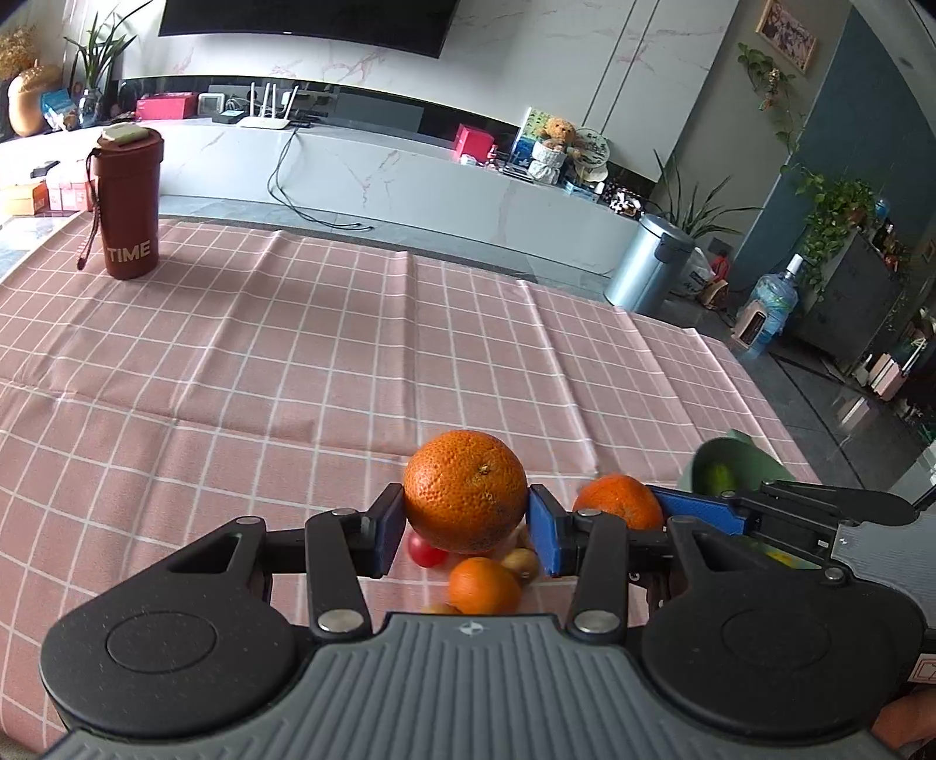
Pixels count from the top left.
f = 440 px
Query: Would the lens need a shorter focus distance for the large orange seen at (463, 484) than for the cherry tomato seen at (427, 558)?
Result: yes
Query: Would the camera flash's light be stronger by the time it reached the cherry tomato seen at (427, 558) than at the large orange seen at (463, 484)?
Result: no
